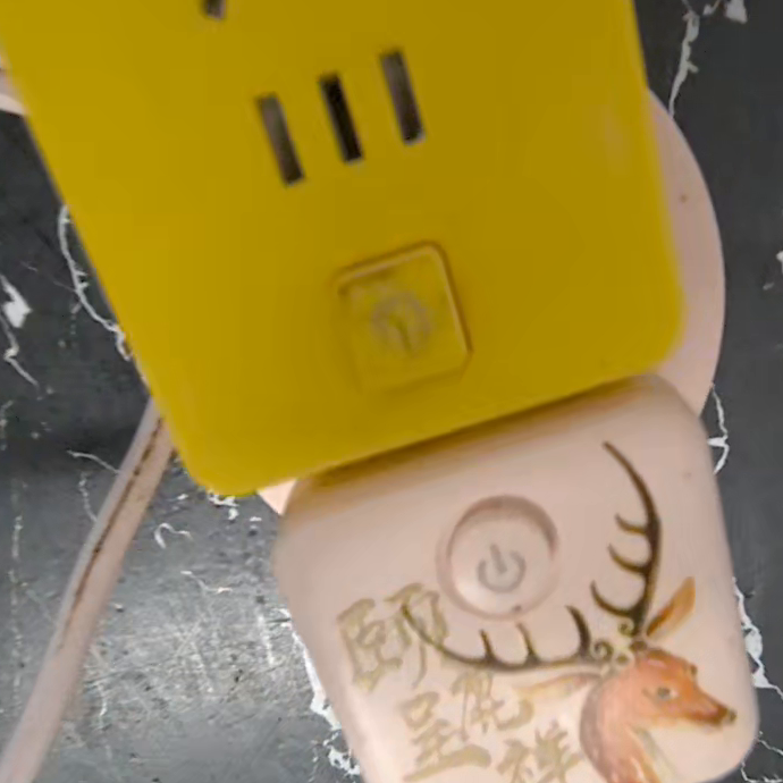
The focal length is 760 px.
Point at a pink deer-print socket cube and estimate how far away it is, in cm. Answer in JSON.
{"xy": [516, 626], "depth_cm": 9.7}
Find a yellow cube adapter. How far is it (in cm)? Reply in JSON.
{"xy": [314, 143], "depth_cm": 7.4}
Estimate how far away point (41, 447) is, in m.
0.178
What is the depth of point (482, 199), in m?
0.077
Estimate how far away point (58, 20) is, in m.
0.070
